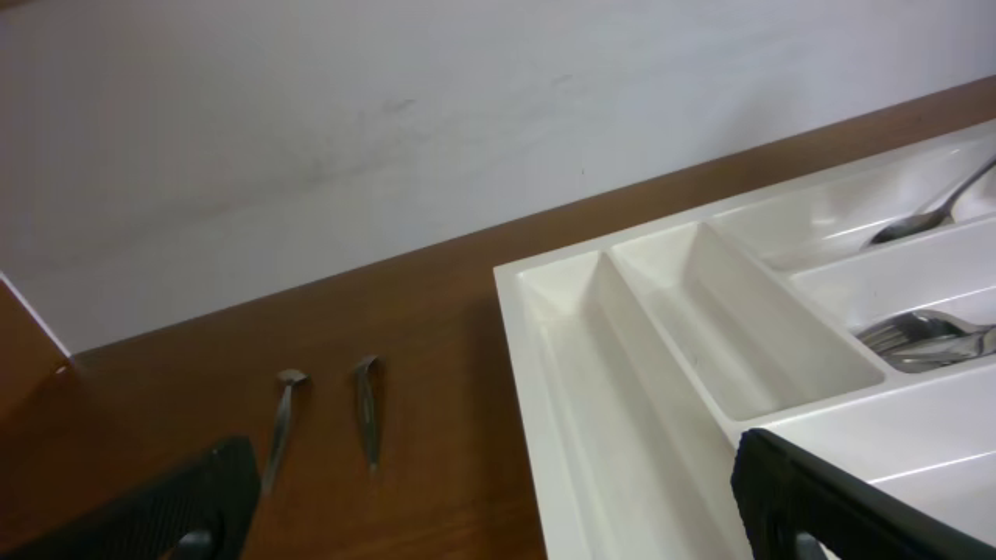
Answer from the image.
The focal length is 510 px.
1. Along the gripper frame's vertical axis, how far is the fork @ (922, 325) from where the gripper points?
The gripper's vertical error to the fork @ (922, 325), expressed in its own frame, is 8.3 centimetres down.
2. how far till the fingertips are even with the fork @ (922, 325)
Looks like 18.6 centimetres.
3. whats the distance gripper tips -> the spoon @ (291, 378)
I estimate 40.3 centimetres.
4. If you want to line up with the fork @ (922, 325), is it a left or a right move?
Right, judging by the image.
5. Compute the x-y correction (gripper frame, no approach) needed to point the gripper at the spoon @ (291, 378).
Shift 18.6 centimetres to the left and 20.3 centimetres down.
